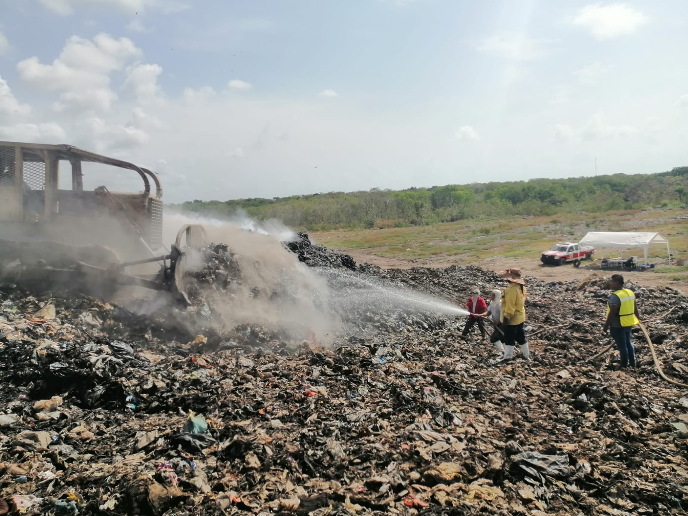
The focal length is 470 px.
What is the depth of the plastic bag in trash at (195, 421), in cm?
454.3
